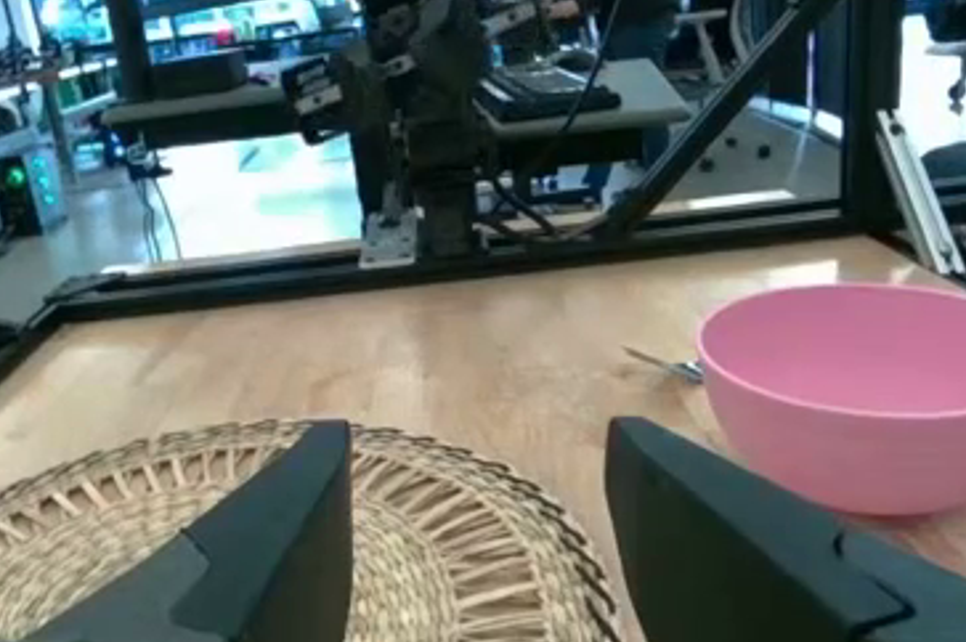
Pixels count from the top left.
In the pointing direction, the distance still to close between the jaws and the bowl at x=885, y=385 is 0.31 meters.
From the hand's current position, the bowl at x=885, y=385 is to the right.
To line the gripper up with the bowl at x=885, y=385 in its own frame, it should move 0.25 meters right and 0.14 meters down.
